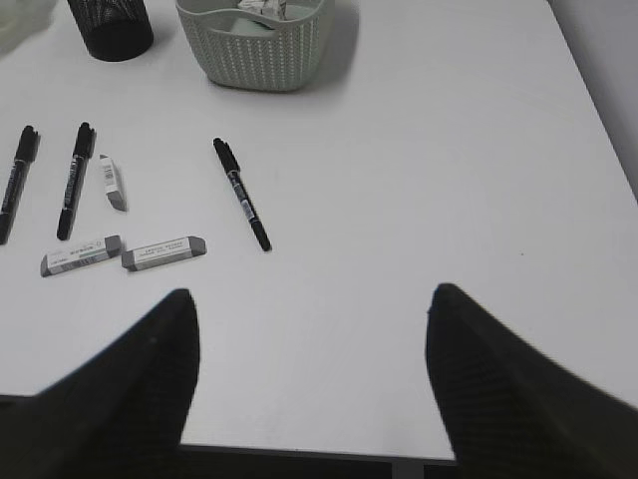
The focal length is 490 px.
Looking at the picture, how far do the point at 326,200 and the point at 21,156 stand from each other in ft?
0.95

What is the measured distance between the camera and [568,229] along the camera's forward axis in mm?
416

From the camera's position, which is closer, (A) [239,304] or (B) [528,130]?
(A) [239,304]

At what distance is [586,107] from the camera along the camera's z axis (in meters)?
0.51

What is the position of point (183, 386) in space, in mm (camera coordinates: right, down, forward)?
(-30, 36, 108)

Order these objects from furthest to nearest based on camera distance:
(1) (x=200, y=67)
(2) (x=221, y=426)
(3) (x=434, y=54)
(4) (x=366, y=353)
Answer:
(3) (x=434, y=54), (1) (x=200, y=67), (4) (x=366, y=353), (2) (x=221, y=426)

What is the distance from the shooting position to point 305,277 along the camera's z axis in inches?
15.33

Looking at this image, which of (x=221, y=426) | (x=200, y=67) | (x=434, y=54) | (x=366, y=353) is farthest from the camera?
(x=434, y=54)

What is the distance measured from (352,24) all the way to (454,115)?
19.4 centimetres

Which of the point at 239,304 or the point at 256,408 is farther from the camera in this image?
the point at 239,304

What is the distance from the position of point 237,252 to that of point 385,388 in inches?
6.25

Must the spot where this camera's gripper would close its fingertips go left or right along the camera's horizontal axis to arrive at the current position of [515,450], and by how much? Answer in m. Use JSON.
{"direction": "right", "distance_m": 0.031}

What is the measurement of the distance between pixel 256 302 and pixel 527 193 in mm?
259

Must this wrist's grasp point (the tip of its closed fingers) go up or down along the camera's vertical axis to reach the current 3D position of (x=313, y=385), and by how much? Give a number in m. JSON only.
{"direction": "down", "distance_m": 0.088}

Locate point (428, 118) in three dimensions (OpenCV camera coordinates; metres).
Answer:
(0.110, -0.104, 0.502)

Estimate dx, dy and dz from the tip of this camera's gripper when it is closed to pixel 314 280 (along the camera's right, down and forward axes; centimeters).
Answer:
(-0.4, 2.3, 26.6)

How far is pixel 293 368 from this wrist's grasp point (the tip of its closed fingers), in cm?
23.8

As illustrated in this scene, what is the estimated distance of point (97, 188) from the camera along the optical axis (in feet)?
1.47

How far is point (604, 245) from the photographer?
0.41 meters

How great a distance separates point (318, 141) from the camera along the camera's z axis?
483 mm

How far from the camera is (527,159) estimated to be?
46.6 centimetres

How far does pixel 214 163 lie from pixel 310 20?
161 millimetres

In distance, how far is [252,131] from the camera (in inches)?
19.41

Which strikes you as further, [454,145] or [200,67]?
[200,67]

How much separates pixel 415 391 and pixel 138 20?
48.7 centimetres

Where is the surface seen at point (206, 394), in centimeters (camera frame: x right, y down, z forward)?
(-7.7, 11.9, 33.5)

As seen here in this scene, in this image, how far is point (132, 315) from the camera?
1.218 ft
